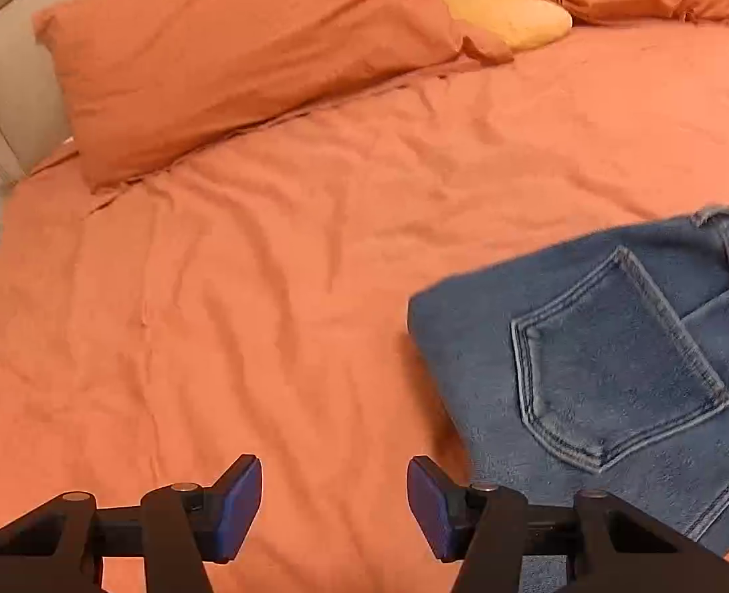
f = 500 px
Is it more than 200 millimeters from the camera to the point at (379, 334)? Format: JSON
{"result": true}
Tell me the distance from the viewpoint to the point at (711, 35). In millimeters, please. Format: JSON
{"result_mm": 637}
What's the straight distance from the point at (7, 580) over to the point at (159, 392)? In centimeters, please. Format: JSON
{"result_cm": 40.0}
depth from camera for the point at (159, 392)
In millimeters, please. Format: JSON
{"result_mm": 423}
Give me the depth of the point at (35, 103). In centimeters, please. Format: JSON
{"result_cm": 78.3}
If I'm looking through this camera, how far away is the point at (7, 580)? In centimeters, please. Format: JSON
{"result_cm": 5.0}
